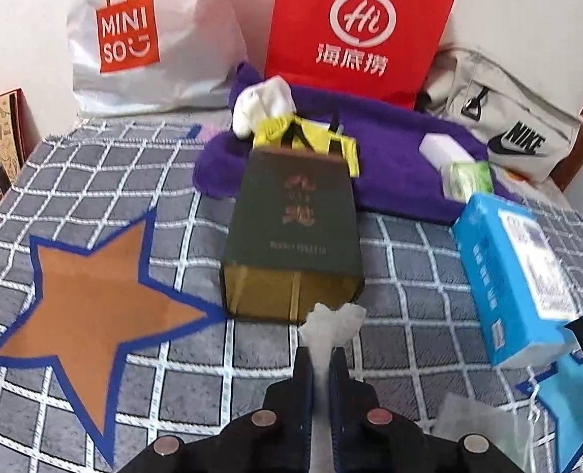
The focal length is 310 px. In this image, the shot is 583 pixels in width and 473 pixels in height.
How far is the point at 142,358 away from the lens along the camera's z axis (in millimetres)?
171

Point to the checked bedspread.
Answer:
(36, 414)

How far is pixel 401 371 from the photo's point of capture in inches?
7.48

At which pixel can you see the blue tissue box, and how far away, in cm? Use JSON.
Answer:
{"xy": [509, 275], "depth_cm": 19.8}

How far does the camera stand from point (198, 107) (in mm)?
388

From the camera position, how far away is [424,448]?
2.24 inches

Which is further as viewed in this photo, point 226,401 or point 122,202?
point 122,202

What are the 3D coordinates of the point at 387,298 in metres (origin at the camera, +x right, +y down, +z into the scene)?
(0.073, 0.047, 0.229)

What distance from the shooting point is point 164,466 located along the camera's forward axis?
2.11 inches

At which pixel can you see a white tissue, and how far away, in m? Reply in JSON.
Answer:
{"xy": [331, 324], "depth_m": 0.127}

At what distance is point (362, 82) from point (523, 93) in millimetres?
277

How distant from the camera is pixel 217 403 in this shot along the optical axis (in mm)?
161

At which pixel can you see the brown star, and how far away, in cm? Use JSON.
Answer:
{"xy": [94, 291], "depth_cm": 19.6}

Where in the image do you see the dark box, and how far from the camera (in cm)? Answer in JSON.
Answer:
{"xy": [293, 235], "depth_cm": 17.6}

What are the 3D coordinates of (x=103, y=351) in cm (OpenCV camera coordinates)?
(-12.5, 7.0, 16.8)

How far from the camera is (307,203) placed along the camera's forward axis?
0.640 feet

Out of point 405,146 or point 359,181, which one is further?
point 405,146

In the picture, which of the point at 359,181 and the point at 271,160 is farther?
the point at 359,181

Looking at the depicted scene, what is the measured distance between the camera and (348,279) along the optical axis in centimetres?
16.6

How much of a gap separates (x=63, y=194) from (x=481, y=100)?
0.568 m

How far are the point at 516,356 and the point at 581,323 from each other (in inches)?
2.32

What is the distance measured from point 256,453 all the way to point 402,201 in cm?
25.7
